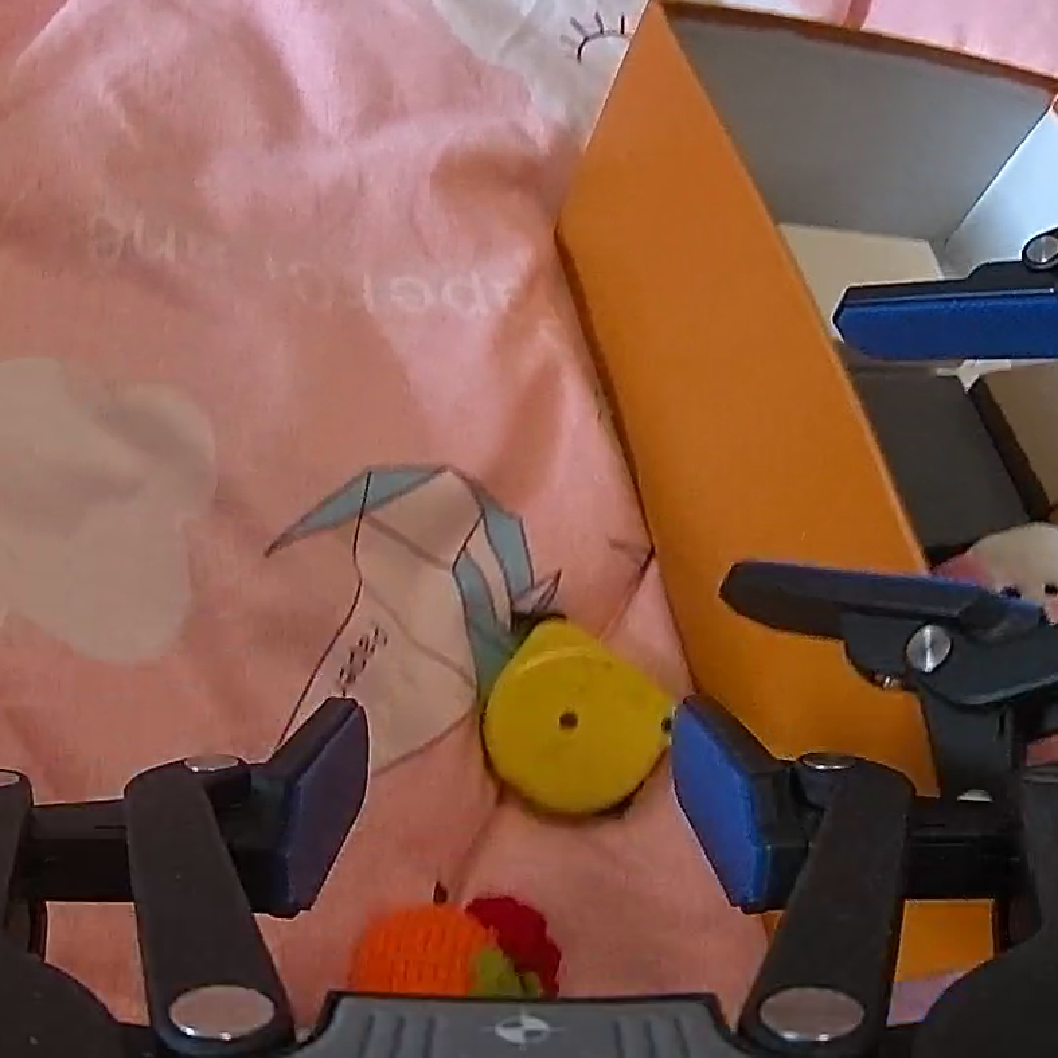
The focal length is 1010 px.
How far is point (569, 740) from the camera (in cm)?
28.2
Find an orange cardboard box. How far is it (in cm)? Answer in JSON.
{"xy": [733, 391], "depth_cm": 28.0}
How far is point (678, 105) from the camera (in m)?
0.292
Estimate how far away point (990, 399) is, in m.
0.354
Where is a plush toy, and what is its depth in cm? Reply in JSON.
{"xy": [1049, 573], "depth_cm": 28.5}
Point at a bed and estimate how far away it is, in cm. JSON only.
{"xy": [7, 149], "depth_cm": 29.3}
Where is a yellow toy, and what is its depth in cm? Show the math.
Pixel: (572, 737)
Edge pixels: (497, 676), (646, 779)
Apparent span = sqrt((646 - 497)^2 + (779 - 676)^2) = 181 px
True span: about 5.3 cm
Depth = focal length * true span / apparent span = 1010 * 5.3 / 181 = 29.6 cm
